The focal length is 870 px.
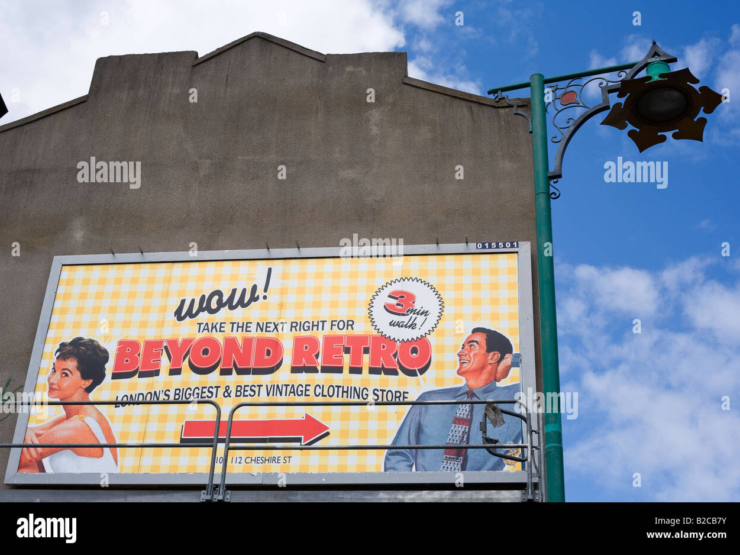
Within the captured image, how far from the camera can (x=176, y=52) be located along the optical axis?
52.2ft

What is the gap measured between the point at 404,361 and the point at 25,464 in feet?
18.0

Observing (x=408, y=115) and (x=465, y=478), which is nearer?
(x=465, y=478)

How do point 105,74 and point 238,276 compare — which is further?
point 105,74

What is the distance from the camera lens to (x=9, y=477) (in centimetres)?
1199

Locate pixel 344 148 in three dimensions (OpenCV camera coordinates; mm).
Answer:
(-424, -2156, 14462)

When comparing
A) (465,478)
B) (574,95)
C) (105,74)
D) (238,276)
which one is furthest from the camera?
(105,74)

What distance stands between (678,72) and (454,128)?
6.29 metres

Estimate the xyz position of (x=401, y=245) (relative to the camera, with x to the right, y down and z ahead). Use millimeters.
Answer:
(493, -488, 13374)

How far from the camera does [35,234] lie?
14471 mm

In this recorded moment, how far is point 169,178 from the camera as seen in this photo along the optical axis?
1458cm

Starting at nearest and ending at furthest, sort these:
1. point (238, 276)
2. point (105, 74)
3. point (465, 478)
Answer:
point (465, 478) < point (238, 276) < point (105, 74)

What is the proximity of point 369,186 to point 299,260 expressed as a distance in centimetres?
175

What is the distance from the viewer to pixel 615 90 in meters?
9.35

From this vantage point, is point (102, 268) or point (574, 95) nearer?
point (574, 95)

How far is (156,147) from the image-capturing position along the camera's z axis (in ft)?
49.0

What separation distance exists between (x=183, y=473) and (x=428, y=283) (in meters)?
4.41

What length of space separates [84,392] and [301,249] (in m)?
3.83

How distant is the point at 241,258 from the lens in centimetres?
1353

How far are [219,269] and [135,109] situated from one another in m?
3.89

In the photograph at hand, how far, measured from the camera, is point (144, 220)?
14264 mm

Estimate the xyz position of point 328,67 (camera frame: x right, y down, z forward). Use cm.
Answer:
(-74, -369, 1523)

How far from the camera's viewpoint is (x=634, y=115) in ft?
28.4
